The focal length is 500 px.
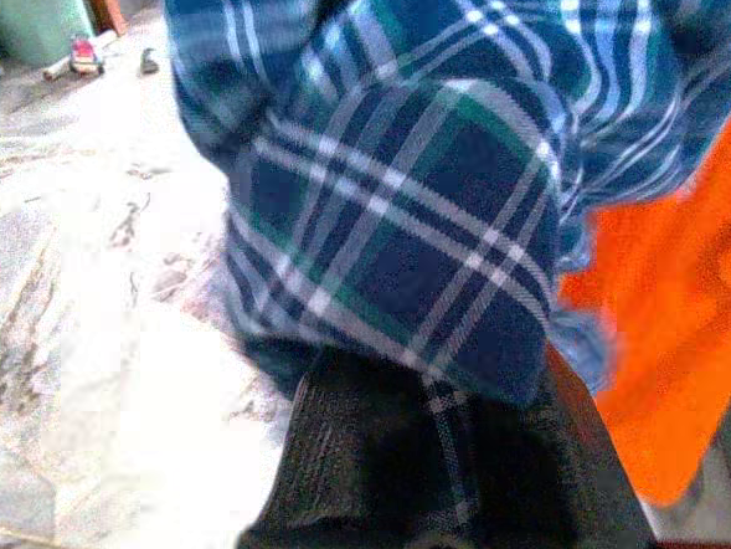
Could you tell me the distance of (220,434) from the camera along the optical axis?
90.3 cm

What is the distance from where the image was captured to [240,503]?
817 millimetres

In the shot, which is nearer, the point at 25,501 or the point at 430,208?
the point at 430,208

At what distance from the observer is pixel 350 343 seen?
0.214ft

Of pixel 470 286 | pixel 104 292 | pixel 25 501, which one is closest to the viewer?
pixel 470 286

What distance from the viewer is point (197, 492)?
2.735 ft

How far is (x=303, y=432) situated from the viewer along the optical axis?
0.202 feet

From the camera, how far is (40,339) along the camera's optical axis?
3.520 feet

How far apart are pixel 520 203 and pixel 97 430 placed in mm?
1033

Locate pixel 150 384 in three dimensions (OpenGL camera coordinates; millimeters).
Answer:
(-408, -209, -981)

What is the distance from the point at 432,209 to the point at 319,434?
30 millimetres

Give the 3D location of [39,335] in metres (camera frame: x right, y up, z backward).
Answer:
(-0.682, -0.128, -1.082)

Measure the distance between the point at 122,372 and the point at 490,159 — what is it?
1.084 m

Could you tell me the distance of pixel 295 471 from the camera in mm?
59

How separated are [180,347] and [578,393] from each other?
1063 mm

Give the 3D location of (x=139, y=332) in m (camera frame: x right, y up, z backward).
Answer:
(-0.471, -0.120, -1.074)

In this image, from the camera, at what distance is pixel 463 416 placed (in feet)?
0.209

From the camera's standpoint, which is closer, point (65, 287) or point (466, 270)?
point (466, 270)

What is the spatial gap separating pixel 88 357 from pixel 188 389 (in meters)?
0.235

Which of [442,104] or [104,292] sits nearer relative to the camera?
[442,104]

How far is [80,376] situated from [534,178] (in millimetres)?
1122

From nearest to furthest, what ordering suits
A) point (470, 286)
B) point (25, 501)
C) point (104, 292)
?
point (470, 286) → point (25, 501) → point (104, 292)

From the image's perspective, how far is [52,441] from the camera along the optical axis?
0.910m
